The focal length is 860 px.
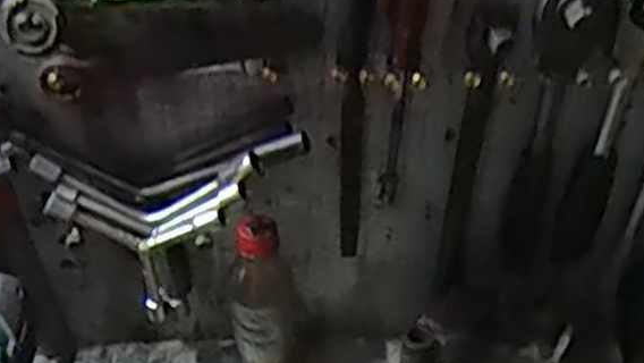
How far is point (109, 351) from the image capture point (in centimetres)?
77.9

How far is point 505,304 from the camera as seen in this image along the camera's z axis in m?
0.705

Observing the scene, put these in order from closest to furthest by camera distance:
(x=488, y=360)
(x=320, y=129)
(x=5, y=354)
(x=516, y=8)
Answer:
1. (x=5, y=354)
2. (x=516, y=8)
3. (x=320, y=129)
4. (x=488, y=360)

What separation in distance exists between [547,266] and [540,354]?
0.250 feet

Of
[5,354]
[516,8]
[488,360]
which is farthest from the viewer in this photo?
[488,360]

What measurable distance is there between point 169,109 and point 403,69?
167 mm

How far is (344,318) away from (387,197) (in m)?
0.149

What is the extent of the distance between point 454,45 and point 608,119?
126 millimetres

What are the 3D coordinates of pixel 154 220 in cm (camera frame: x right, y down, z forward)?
(-11.6, 2.7, 58.9)

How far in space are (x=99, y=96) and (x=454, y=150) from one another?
0.263m

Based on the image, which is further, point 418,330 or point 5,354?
point 418,330

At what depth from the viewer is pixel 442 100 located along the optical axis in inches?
24.38

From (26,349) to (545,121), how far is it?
387 mm

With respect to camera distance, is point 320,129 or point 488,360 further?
point 488,360

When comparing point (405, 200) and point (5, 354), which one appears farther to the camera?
point (405, 200)

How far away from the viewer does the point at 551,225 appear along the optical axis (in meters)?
0.674

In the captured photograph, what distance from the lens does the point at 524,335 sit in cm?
71.2

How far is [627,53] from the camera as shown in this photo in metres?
0.580

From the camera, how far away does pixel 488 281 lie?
0.700m

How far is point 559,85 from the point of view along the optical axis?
0.601m

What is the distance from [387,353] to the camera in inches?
30.36

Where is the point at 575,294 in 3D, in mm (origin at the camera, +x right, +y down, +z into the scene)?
(209, 94, 720)

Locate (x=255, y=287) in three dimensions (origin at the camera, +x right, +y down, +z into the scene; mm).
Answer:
(-51, 82, 656)
